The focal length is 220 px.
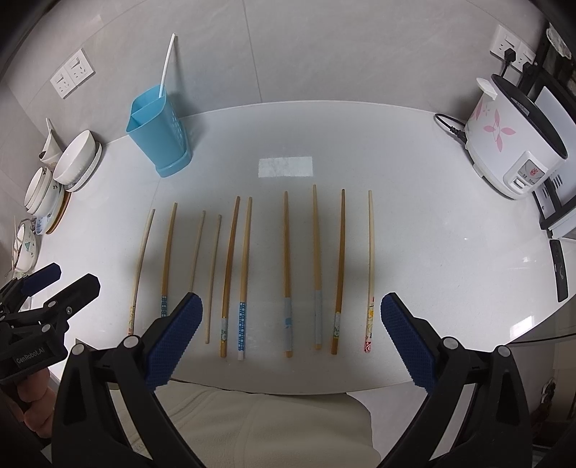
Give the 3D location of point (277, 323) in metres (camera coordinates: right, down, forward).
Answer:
(-0.020, 0.115, 0.270)

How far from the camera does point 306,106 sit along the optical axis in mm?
428

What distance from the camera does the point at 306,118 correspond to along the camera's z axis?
16.18 inches

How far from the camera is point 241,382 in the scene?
239 millimetres

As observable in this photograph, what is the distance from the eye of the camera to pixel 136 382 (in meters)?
0.043

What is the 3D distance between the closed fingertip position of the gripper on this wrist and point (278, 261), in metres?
0.175

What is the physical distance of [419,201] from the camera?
32.7cm

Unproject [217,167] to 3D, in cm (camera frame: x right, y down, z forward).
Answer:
(-13.8, -12.2, 37.4)

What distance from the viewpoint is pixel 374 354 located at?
9.66 inches

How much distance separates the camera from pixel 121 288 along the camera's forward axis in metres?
0.295

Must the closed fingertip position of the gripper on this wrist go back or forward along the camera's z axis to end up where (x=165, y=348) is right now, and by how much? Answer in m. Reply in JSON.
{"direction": "back", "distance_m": 0.062}

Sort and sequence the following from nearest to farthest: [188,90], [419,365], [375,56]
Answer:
[419,365] < [375,56] < [188,90]

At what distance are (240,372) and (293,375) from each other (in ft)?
0.230

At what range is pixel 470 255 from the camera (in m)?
0.285

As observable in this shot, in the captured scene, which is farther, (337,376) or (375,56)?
(375,56)

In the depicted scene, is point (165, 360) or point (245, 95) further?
point (245, 95)

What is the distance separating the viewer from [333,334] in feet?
0.854

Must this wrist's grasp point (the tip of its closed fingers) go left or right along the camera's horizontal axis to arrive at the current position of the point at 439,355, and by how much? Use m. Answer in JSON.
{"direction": "right", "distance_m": 0.052}

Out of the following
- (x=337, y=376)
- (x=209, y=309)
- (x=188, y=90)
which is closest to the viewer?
(x=337, y=376)

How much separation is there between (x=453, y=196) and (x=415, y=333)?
14.67 inches

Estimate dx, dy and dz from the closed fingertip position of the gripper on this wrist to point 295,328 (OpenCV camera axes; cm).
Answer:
(0.2, 8.4, 13.8)

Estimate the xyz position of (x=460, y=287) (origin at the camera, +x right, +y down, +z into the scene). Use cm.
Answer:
(26.3, 8.3, 26.7)

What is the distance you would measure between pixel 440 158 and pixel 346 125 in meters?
0.209

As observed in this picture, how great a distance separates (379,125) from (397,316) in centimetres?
42.6

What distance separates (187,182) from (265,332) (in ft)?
0.956

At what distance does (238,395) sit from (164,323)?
0.228 meters
